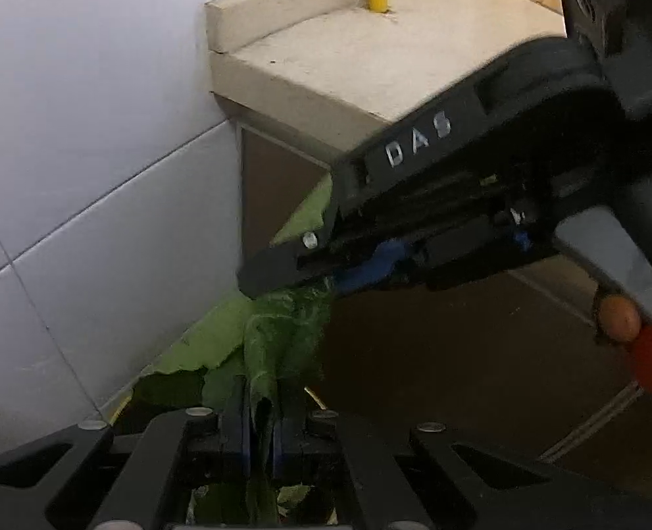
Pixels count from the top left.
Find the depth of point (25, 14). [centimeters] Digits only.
20.4
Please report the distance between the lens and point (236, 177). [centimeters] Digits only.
45.7
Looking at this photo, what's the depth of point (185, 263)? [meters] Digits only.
0.470
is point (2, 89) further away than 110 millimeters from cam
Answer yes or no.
yes
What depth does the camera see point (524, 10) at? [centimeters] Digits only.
51.7
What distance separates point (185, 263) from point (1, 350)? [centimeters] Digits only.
20.0
